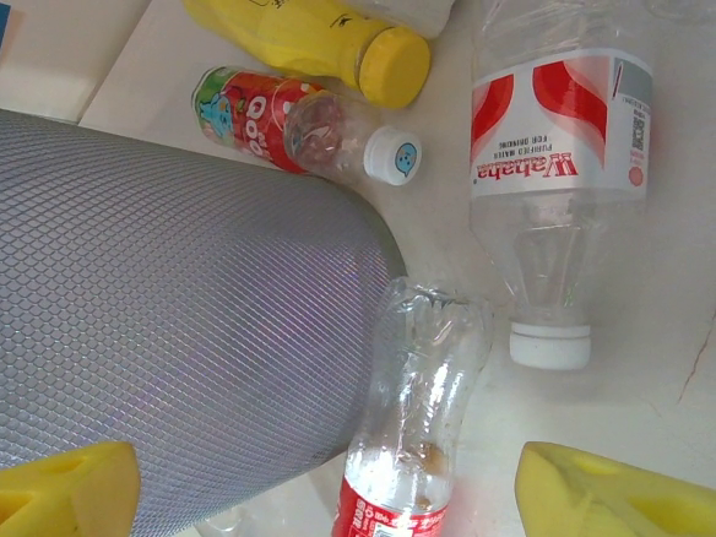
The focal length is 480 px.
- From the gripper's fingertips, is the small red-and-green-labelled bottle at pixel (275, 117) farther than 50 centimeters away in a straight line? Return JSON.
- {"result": false}
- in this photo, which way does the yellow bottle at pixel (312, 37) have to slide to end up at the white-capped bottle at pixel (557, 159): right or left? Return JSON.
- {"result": "right"}
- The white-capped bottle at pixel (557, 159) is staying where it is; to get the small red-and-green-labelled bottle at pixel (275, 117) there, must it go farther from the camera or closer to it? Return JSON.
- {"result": "closer"}
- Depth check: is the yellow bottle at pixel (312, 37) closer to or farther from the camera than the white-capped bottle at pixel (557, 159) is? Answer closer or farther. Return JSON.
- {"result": "farther"}
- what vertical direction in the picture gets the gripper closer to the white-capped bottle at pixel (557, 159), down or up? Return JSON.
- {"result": "up"}
